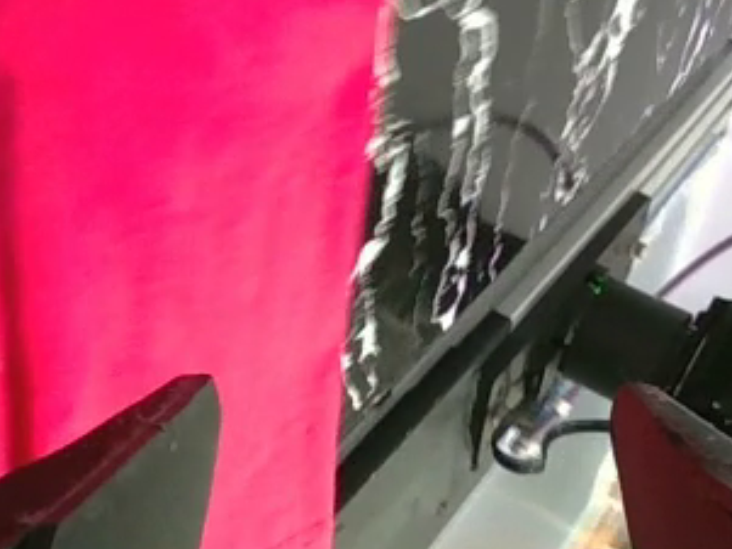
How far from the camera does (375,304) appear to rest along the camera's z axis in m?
0.323

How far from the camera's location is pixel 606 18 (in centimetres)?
40.0

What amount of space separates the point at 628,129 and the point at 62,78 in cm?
39.6

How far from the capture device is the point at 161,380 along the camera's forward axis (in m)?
0.224

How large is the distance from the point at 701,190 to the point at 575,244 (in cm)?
30.2

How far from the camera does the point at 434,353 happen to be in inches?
16.04

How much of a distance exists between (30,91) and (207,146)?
5.0 centimetres

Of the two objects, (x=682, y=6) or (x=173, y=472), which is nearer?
(x=173, y=472)

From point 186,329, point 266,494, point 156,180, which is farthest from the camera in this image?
point 266,494

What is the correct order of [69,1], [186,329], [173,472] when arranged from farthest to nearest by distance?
[186,329] > [69,1] > [173,472]

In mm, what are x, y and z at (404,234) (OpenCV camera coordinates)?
(13, -14, 321)

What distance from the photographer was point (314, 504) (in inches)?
12.40

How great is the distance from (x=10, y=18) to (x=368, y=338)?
201mm

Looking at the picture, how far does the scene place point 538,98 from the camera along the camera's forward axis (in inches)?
14.68

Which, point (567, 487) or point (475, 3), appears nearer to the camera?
point (475, 3)

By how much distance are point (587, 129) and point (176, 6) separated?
29.9 cm

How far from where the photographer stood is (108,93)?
17.3 cm

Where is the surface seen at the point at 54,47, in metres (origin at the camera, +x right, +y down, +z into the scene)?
(-0.051, -0.037, 0.158)

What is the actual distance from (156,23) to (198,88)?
0.063ft

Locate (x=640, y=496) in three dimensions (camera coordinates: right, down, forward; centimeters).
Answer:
(3.9, 3.1, 13.2)

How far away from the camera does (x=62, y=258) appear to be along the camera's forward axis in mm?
180

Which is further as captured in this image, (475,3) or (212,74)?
(475,3)

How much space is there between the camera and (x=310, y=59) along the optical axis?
0.733ft
